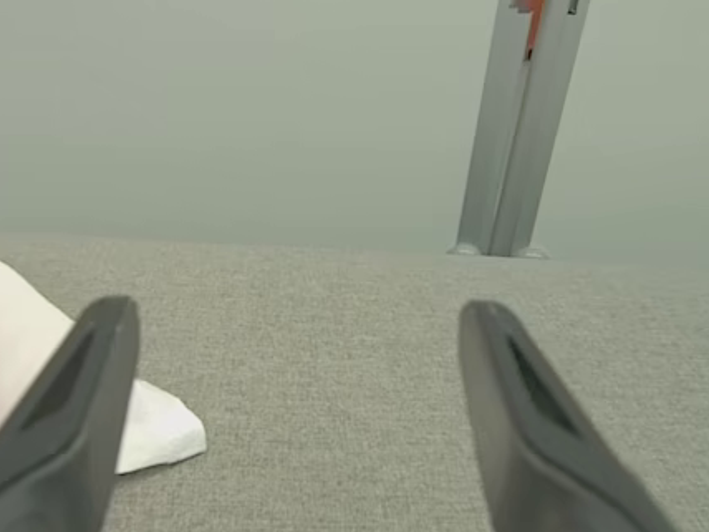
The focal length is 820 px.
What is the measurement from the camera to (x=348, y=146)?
0.75 meters

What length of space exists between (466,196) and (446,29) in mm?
160

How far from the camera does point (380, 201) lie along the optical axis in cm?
78.1

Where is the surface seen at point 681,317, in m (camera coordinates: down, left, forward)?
(0.027, -0.170, 0.440)

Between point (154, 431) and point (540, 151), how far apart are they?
22.51 inches

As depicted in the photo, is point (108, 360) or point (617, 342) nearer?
point (108, 360)

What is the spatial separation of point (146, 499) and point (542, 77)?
0.58 m

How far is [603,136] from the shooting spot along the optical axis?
2.540 ft

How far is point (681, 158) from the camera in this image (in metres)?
0.79

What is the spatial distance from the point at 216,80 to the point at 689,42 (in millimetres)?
417

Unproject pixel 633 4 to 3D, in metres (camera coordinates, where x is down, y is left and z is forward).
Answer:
(-0.224, -0.238, 0.724)

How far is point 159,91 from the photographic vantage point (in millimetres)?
717

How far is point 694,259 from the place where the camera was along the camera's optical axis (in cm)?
83.9

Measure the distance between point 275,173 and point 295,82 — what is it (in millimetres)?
87

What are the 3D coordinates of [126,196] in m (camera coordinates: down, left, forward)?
(-0.066, 0.216, 0.757)

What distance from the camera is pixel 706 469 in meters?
0.32

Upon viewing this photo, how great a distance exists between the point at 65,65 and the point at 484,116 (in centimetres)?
37.9

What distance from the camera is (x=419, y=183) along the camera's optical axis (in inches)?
30.59

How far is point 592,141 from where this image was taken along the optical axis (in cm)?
77.6
